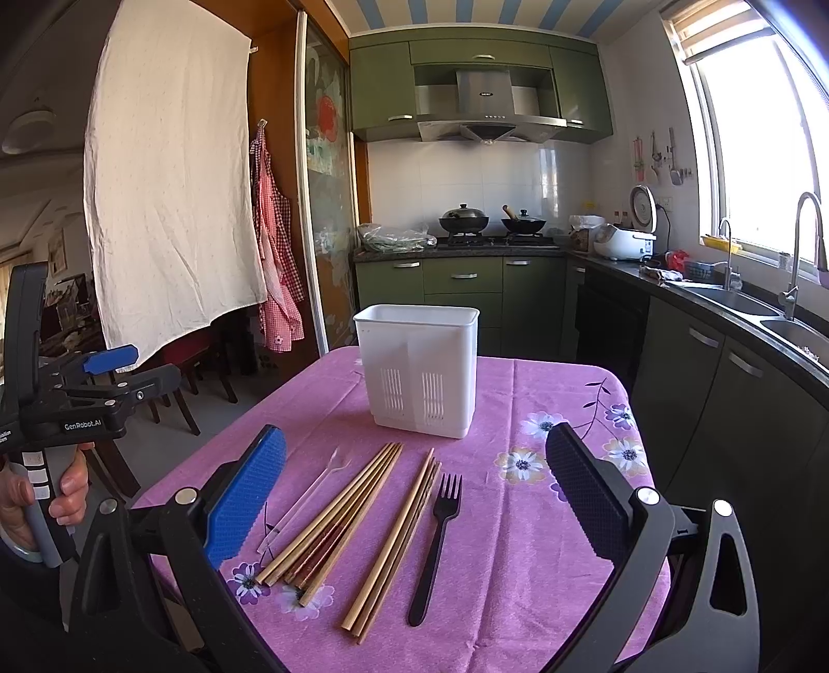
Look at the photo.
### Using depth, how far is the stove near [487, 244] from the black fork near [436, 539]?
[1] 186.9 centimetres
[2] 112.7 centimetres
1

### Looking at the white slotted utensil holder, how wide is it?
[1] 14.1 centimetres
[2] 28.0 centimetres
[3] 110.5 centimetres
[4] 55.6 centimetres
1

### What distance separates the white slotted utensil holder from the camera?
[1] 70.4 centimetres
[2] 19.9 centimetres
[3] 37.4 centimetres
3

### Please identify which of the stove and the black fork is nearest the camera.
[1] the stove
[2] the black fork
2

